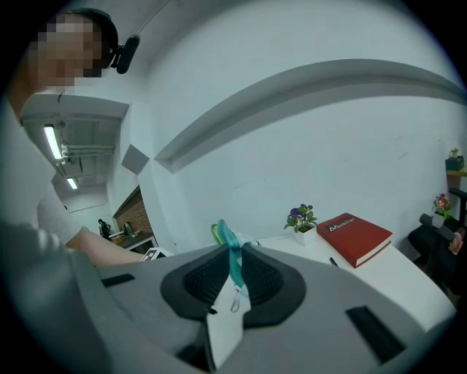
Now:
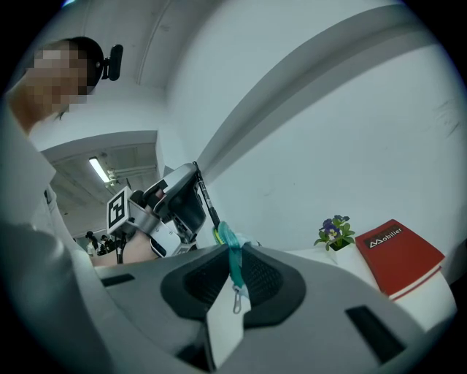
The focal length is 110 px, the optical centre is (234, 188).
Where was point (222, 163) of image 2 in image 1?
[195, 153]
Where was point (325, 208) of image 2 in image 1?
[291, 200]
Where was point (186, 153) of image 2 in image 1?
[155, 137]
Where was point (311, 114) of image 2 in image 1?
[289, 124]
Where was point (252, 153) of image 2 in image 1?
[228, 146]
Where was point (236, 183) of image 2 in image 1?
[207, 174]
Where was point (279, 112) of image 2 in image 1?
[262, 115]
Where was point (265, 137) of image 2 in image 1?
[244, 135]
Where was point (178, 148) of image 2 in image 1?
[148, 129]
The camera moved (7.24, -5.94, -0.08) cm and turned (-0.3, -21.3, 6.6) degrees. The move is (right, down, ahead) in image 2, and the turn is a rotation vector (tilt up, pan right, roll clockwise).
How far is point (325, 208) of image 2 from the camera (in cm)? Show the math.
Match in image 1: (291, 200)
Lens distortion: too large to triangulate
Depth by eye ~ 41.1 cm
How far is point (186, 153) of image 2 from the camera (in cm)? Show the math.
Match in image 1: (155, 137)
Lens distortion: too large to triangulate
Depth by eye ~ 92.9 cm
